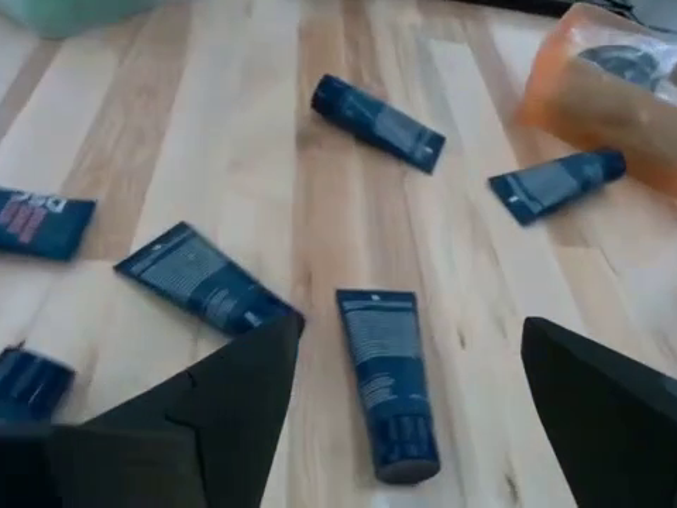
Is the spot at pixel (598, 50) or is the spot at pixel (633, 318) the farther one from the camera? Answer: The spot at pixel (598, 50)
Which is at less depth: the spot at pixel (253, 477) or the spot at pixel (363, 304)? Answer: The spot at pixel (253, 477)
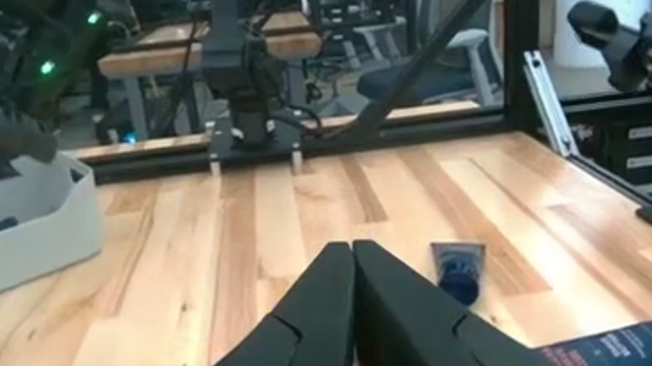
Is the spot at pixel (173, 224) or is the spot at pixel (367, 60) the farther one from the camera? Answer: The spot at pixel (367, 60)
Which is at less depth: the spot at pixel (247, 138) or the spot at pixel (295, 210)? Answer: The spot at pixel (295, 210)
